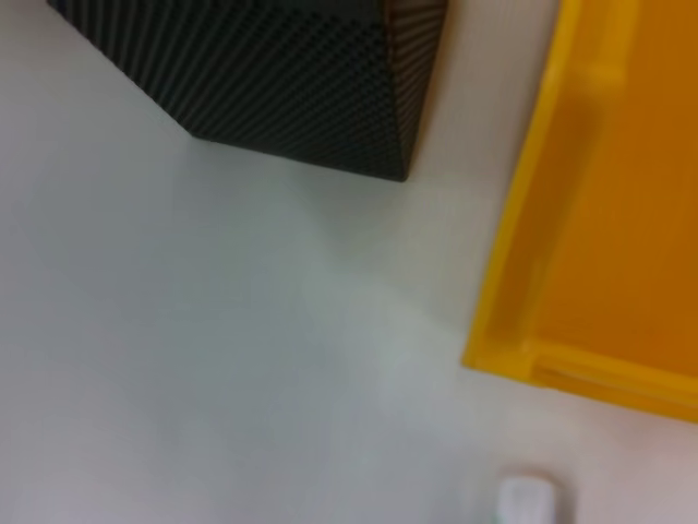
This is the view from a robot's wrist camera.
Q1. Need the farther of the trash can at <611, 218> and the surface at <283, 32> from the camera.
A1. trash can at <611, 218>

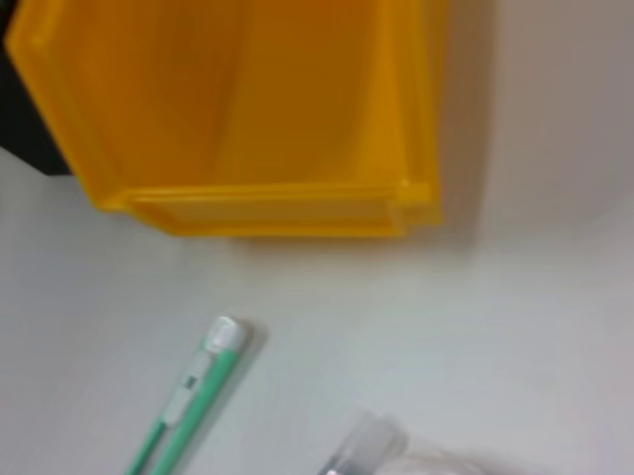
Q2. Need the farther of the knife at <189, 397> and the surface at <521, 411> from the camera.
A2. knife at <189, 397>

